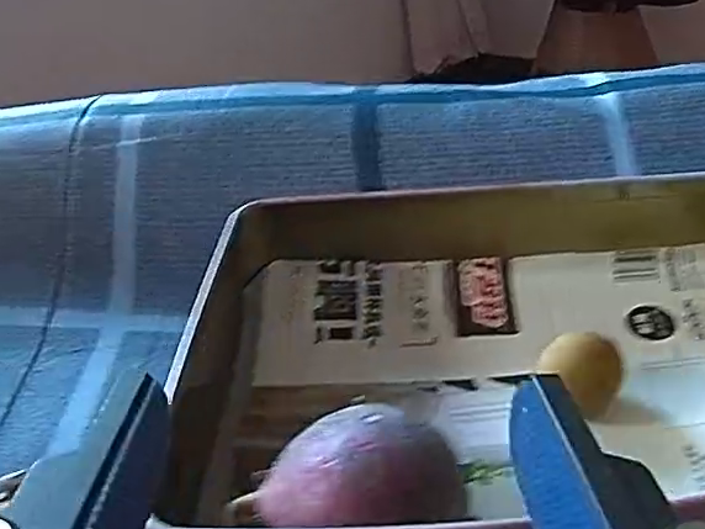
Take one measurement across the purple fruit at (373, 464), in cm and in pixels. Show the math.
Physical size ≈ 4.3 cm
Endpoints: (271, 468), (456, 461)
Apparent size = sqrt((456 - 271)^2 + (468 - 461)^2) = 185 px
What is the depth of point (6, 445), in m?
0.232
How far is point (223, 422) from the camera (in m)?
0.229
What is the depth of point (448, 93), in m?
0.330
